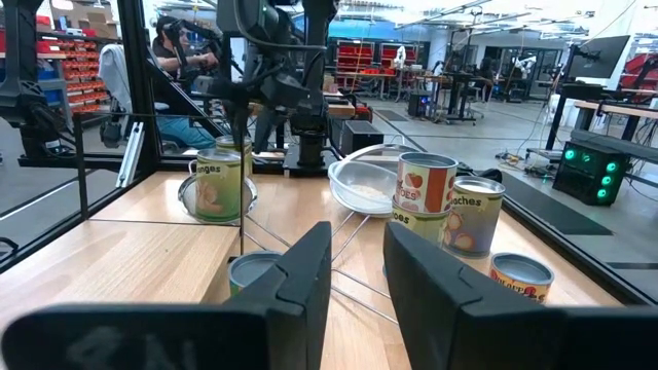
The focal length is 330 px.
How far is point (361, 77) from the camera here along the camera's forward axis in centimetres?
508.4

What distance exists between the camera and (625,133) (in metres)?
3.447

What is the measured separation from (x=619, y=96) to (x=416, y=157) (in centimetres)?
414.9

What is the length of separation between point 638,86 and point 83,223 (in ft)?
14.970

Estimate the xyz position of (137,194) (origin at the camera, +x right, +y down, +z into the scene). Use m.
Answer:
(-0.358, 0.018, 0.621)

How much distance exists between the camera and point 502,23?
475.2 centimetres

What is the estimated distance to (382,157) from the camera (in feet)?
2.201

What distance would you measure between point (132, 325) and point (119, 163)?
0.861m

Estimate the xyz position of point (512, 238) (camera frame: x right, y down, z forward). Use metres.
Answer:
(0.291, 0.085, 0.524)

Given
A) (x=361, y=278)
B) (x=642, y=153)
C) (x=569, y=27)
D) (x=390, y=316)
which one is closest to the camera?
(x=390, y=316)

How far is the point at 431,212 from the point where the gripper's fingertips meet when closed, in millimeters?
271

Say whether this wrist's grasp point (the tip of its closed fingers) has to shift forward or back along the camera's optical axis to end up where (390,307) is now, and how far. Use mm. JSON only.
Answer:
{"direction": "forward", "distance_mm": 249}

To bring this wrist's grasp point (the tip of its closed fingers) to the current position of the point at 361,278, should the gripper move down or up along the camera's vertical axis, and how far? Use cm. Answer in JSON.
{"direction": "down", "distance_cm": 9.5}

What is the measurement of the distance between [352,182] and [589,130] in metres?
4.150

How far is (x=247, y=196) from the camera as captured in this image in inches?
20.30

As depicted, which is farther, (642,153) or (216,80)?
(642,153)

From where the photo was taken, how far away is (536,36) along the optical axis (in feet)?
15.948

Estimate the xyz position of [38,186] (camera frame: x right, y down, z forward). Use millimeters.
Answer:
(-2400, 11, 2729)

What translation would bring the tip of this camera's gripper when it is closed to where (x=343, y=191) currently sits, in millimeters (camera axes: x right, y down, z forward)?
(15, -8, 447)

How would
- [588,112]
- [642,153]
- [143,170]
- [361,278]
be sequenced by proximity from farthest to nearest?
[588,112] > [642,153] > [143,170] > [361,278]

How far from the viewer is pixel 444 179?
0.349 metres

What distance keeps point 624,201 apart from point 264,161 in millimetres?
4046

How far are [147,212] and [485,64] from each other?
5528mm

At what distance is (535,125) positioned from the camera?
4969mm

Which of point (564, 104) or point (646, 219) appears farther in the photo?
point (564, 104)

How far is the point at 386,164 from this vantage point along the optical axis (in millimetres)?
659
